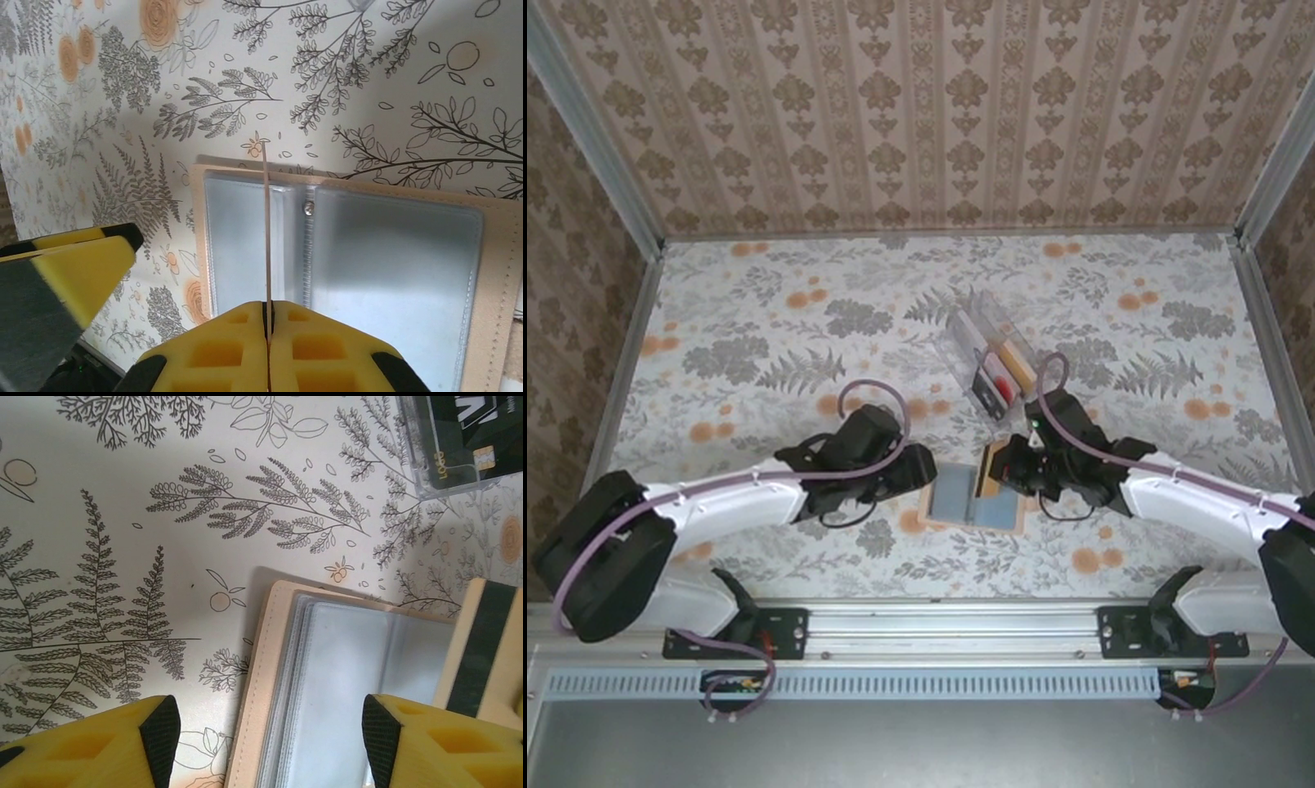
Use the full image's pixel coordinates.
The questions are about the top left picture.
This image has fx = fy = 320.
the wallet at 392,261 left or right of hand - right
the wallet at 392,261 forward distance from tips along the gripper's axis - 3.3 centimetres
